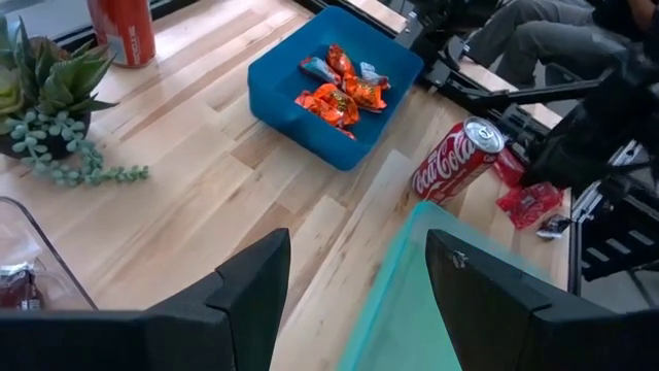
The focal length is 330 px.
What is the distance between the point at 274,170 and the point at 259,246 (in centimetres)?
34.2

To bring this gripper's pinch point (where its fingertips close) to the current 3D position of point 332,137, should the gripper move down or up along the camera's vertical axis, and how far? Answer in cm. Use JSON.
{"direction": "up", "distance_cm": 8.2}

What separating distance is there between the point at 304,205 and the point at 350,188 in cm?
7.3

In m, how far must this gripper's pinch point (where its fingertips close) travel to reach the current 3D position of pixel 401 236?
0.33

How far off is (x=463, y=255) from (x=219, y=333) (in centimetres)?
6.1

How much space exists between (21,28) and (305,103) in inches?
11.56

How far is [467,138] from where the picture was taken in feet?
1.25

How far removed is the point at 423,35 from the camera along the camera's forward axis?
588 mm

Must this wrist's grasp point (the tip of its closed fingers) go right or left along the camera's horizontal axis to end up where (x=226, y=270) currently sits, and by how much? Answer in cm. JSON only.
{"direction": "left", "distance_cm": 3.4}

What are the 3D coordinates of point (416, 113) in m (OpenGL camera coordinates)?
(0.148, 0.130, -0.581)

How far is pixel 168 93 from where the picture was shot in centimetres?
43.7

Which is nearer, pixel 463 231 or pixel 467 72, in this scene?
pixel 463 231

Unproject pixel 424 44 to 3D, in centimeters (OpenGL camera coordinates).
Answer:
(16.7, 25.7, -59.5)

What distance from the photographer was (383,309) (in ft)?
1.22

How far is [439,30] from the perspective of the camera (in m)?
0.57

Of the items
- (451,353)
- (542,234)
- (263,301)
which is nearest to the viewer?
(263,301)

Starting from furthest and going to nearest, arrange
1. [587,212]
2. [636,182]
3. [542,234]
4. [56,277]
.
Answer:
[636,182] > [587,212] > [542,234] > [56,277]

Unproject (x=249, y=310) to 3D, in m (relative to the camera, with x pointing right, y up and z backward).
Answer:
(-0.016, -0.024, -0.066)

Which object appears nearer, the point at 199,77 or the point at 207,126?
the point at 207,126

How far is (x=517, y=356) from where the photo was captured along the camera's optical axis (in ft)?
0.21

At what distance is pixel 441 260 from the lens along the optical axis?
9.4cm

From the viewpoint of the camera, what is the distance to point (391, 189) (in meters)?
0.47

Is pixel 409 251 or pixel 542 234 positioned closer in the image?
pixel 409 251

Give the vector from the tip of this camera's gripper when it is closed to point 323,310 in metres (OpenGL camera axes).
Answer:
(-0.018, -0.109, -0.240)

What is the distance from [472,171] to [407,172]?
0.11 m

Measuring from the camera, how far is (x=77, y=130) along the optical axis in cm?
31.6

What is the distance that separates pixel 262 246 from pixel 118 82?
17.47 inches
